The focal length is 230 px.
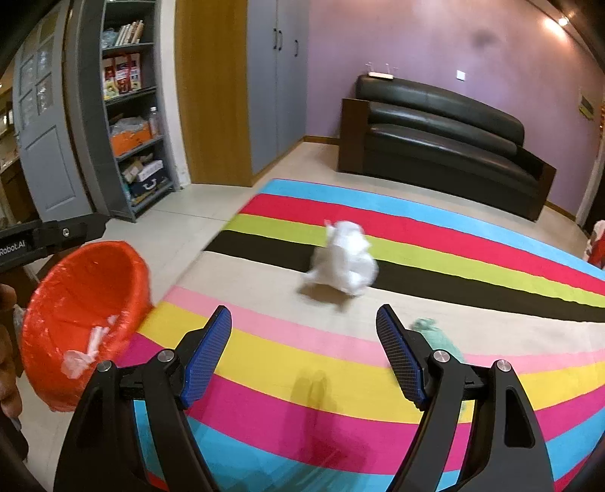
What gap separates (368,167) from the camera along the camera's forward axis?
151.1cm

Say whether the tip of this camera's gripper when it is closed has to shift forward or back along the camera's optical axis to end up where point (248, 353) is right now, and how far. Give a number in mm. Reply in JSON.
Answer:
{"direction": "forward", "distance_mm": 44}

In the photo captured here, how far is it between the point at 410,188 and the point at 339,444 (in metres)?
1.619

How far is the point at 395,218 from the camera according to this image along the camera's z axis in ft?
1.075

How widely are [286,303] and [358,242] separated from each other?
0.283 feet

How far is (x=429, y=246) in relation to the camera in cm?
28.0

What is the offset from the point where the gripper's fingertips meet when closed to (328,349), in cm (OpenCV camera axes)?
(1.8, 4.5, 4.9)

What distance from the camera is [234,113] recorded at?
1092mm

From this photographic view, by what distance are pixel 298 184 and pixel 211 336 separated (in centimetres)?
35.3

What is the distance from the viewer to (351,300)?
0.217 metres

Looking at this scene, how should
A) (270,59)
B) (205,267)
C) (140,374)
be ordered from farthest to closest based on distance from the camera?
(270,59) → (205,267) → (140,374)

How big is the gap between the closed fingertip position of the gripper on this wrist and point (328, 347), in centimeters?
6.9

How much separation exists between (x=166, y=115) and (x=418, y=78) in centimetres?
204.8

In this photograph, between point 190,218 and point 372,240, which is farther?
point 190,218

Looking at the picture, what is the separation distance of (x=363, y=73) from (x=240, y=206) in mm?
1692

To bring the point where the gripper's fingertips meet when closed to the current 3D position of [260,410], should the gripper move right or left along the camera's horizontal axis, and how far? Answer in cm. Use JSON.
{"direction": "left", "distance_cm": 3.3}

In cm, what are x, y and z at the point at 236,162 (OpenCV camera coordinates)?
(-40.6, -52.0, 128.8)

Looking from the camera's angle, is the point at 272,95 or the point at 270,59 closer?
the point at 270,59

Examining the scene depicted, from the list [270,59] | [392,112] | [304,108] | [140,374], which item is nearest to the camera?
[140,374]

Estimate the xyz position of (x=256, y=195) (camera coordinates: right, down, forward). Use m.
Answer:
(-0.079, -0.090, 0.374)

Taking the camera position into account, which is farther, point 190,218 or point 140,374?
point 190,218

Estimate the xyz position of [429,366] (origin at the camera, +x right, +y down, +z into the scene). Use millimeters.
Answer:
(45, 42, 68)

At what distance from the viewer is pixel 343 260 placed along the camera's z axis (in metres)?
0.191

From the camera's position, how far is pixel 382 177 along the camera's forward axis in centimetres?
152.2

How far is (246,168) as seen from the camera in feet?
4.262

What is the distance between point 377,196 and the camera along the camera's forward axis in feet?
1.245
